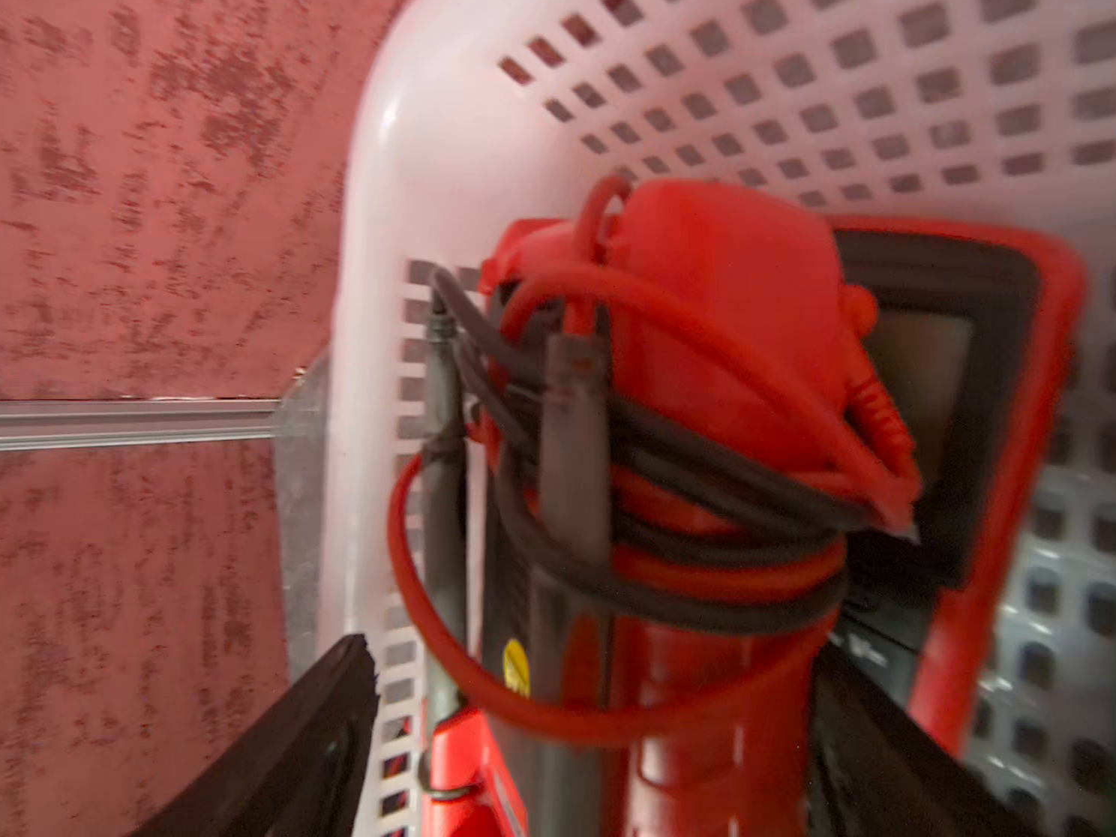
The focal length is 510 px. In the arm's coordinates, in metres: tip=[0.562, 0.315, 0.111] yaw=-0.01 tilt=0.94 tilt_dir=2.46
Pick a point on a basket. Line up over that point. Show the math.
Basket: pixel (1066, 88)
Going straight down, the gripper lands at: (786, 569)
Gap right in the picture ~ 0.067 m
Gap up in the picture ~ 0.098 m
Picture right, in the arm's axes = (cos(yaw), sin(yaw)) = (cos(-0.01), sin(-0.01)) = (1.000, -0.010)
Picture up, in the arm's axes = (-sin(yaw), cos(yaw)) = (0.010, 1.000)
Move = gap right * picture right + gap up * picture up = 0.067 * (1.000, -0.010) + 0.098 * (0.010, 1.000) = (0.068, 0.097) m
Goal = tip + move = (0.562, 0.315) + (0.068, 0.097) = (0.630, 0.412) m
Distance to move = sqrt(0.068**2 + 0.097**2) = 0.118 m
Already lined up (within 0.02 m)? 0.118 >= 0.02, so no
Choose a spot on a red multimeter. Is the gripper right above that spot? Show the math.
Red multimeter: pixel (976, 288)
Going straight down, the gripper lands at: (786, 569)
Gap right in the picture ~ 0.053 m
Gap up in the picture ~ 0.068 m
Picture right, in the arm's axes = (cos(yaw), sin(yaw)) = (cos(-0.01), sin(-0.01)) = (1.000, -0.010)
Picture up, in the arm's axes = (-sin(yaw), cos(yaw)) = (0.010, 1.000)
Move = gap right * picture right + gap up * picture up = 0.053 * (1.000, -0.010) + 0.068 * (0.010, 1.000) = (0.054, 0.067) m
Goal = tip + move = (0.562, 0.315) + (0.054, 0.067) = (0.616, 0.382) m
Distance to move = sqrt(0.054**2 + 0.067**2) = 0.086 m
Lined up (within 0.02 m)? 0.086 >= 0.02, so no
